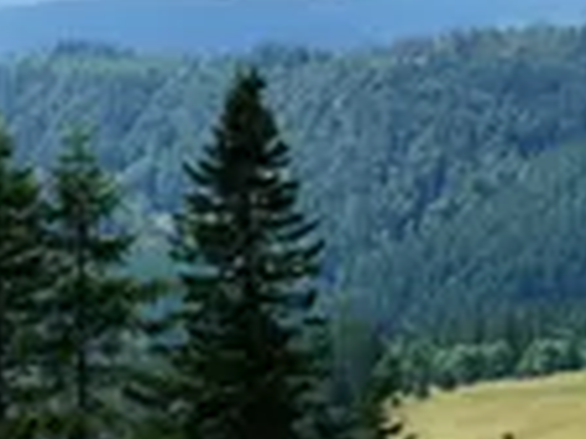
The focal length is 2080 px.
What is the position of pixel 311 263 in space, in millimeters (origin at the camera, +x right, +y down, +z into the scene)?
(369, 874, 41306)

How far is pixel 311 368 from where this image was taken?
4230cm

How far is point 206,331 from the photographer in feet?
137

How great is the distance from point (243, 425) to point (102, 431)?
1395 centimetres

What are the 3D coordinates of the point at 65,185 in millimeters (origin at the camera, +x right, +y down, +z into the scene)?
(-3635, -551, 33471)

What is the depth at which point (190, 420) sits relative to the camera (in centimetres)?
4164

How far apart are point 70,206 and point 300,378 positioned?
413 inches

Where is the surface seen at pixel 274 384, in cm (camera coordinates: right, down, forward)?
(-36, 327, 4156)

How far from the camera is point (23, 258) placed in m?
28.5

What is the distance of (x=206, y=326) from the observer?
41858 millimetres

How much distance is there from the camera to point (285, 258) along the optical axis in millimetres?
41448

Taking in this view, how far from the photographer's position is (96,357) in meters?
32.6

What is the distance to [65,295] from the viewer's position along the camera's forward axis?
30.8 metres

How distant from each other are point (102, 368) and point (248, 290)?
31.6ft

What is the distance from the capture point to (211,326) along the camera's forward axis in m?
41.8

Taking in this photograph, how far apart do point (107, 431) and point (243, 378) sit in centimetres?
1377

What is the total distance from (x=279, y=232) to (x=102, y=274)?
876 centimetres
